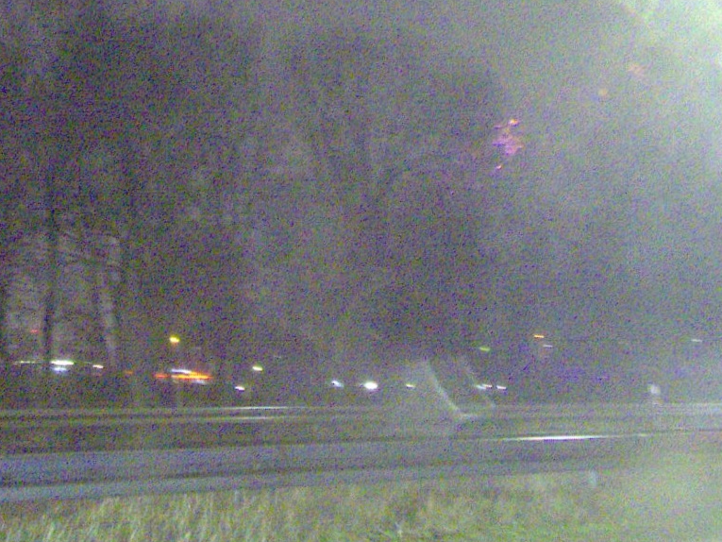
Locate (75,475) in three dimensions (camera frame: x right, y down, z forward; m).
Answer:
(-1.89, 1.30, 5.92)

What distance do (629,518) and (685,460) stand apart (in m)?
2.67

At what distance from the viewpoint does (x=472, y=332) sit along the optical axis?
58446mm

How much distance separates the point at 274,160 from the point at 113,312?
6.14 metres

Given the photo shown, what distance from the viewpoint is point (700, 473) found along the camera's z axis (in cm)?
1040

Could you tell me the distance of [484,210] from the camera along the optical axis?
43.6 m

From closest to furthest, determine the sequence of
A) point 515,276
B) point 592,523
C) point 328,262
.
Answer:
point 592,523 → point 328,262 → point 515,276

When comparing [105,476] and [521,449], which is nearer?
[105,476]

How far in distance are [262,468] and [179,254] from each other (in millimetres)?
17540

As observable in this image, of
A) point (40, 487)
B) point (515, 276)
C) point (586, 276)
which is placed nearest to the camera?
point (40, 487)

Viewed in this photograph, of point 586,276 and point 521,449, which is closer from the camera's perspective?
point 521,449

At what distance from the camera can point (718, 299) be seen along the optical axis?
5471cm

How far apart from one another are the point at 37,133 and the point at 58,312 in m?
8.43

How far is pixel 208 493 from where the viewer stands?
23.9 ft

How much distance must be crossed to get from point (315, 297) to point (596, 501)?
620 inches

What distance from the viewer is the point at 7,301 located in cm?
2400

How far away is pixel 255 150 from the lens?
91.9ft

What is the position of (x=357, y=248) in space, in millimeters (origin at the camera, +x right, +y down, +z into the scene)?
(-145, -535, 23593)

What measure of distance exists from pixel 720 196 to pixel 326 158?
3868 centimetres

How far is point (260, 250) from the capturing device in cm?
2163

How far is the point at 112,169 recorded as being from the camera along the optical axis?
2487 centimetres

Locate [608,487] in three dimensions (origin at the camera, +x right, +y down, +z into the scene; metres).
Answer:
(2.32, 2.00, 9.22)

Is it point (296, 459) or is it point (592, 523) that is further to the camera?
point (592, 523)
